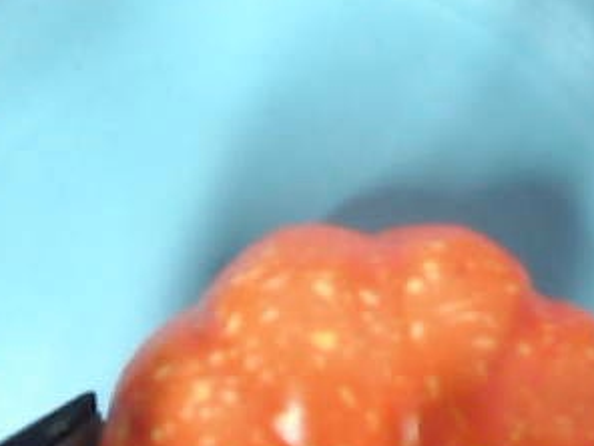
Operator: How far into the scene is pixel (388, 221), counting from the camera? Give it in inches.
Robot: 6
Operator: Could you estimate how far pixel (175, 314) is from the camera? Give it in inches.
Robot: 6
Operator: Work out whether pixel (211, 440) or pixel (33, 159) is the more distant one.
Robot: pixel (33, 159)
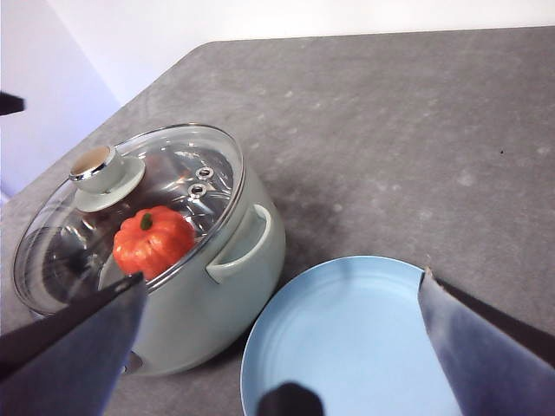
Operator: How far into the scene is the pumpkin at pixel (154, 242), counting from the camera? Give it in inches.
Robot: 15
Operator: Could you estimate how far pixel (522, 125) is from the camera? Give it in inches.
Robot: 18
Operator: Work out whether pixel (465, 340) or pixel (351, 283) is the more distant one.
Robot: pixel (351, 283)
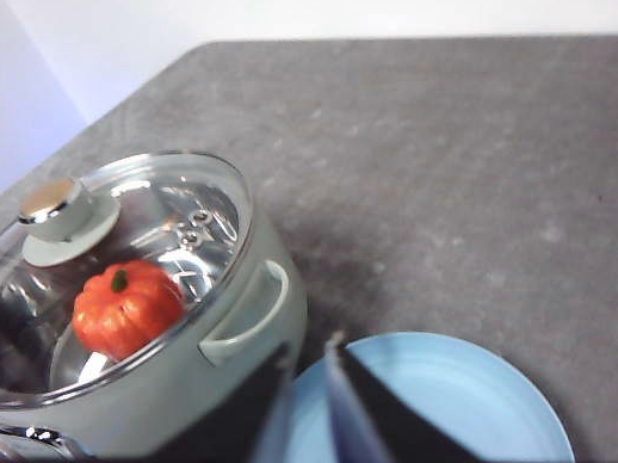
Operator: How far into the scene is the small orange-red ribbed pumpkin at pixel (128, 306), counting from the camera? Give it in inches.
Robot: 15
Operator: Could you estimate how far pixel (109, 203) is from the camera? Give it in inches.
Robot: 15
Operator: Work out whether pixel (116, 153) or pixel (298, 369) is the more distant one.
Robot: pixel (116, 153)
